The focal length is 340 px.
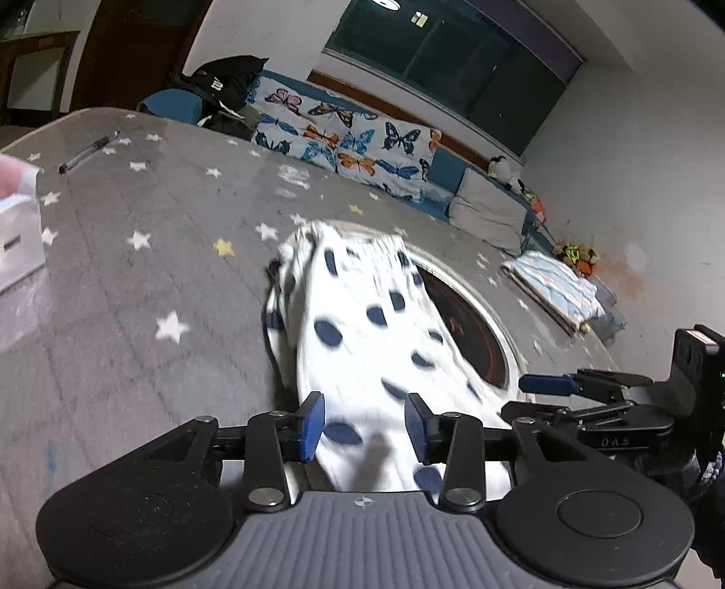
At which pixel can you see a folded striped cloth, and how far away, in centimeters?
(553,286), 61.6 centimeters

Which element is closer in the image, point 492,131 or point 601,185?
point 601,185

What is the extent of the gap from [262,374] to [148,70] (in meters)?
2.443

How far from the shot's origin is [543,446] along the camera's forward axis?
0.080m

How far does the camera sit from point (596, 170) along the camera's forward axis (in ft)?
6.678

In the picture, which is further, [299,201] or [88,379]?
[299,201]

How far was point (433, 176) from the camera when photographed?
206.0 cm

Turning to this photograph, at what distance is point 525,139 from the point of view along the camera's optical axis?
277.5 centimetres

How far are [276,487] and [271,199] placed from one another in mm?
388

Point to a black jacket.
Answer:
(221, 91)

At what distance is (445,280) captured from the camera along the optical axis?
0.464 meters

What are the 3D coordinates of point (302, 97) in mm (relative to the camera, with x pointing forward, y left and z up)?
(1582, 352, 1236)

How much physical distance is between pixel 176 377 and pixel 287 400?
2.79 inches

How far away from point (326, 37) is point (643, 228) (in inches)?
93.36

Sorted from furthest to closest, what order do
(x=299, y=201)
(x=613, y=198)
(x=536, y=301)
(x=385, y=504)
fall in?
(x=613, y=198), (x=536, y=301), (x=299, y=201), (x=385, y=504)

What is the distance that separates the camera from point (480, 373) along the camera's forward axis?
33.7cm

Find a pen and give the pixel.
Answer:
(88,152)

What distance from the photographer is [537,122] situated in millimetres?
2644

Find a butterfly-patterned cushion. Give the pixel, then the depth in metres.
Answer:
[344, 136], 1.730 metres

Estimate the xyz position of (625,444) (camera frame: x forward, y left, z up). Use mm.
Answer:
(168, -179, -88)

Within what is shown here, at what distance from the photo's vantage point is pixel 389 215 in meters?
0.541
